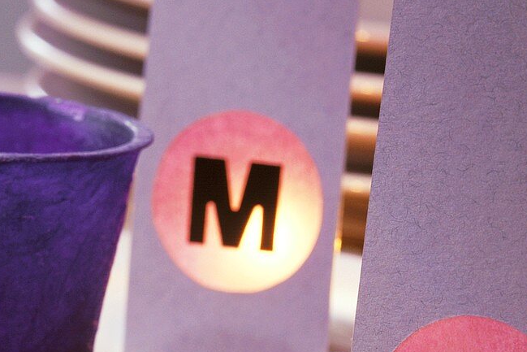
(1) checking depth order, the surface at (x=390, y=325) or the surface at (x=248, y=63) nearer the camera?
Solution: surface at (x=390, y=325)
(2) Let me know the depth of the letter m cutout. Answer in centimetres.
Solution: 72.1
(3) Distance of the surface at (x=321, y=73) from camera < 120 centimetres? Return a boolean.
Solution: true
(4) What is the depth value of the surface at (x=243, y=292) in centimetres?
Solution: 72.9
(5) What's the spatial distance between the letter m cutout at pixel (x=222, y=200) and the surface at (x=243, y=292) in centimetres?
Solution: 3.4
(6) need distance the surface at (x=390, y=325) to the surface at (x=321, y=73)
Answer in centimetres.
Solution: 19.9
